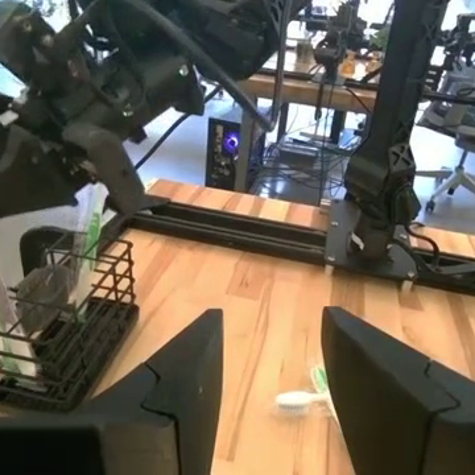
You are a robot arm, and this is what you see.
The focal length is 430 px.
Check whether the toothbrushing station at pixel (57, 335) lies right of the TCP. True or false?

False

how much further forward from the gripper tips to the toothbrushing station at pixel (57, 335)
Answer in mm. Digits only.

263

